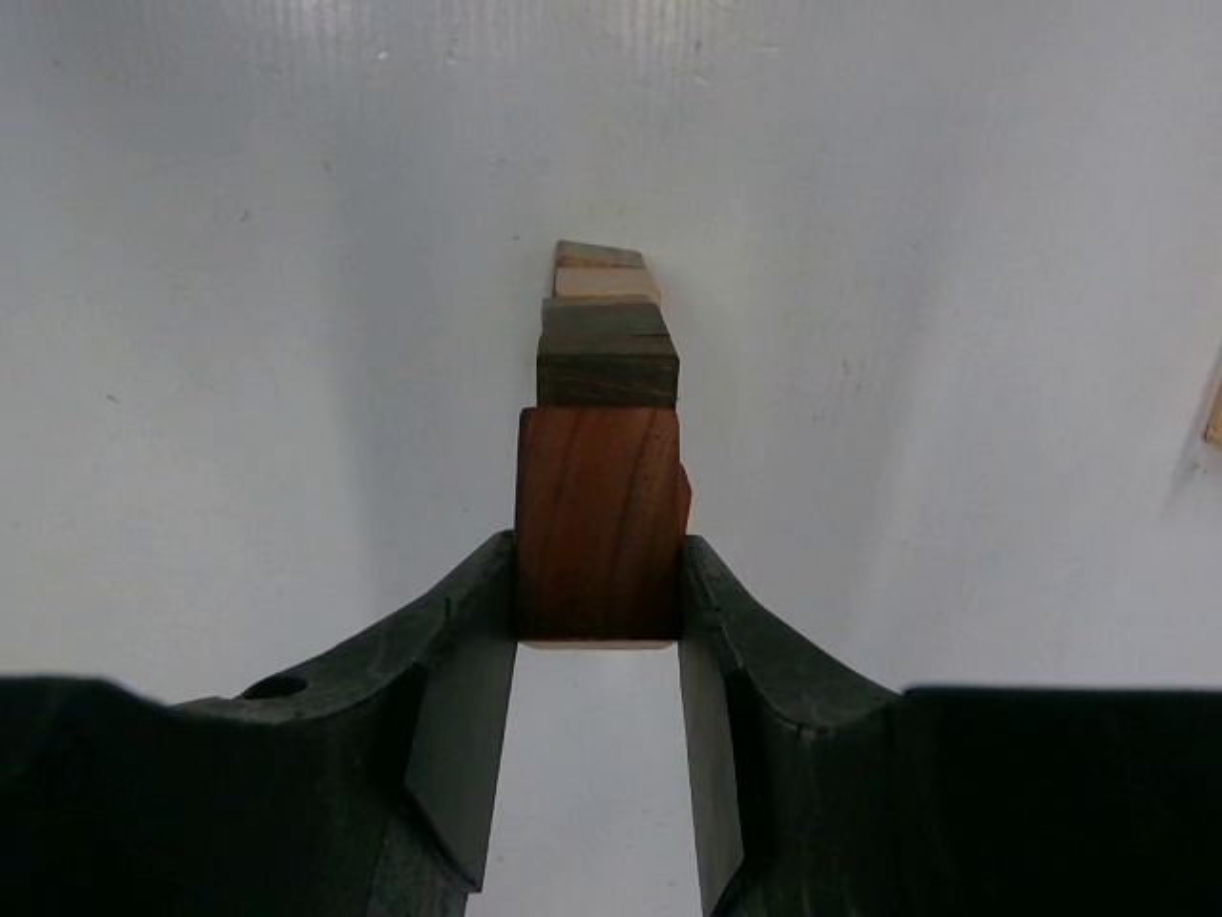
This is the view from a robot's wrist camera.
Which is safer from a crop that removes the bottom part of the photo, the small reddish-brown block near (600, 495) or the dark brown block near (608, 354)?
the dark brown block

Reading the picture as a north-up map, is the dark brown block near (608, 354) further south than the small reddish-brown block near (600, 495)?
no

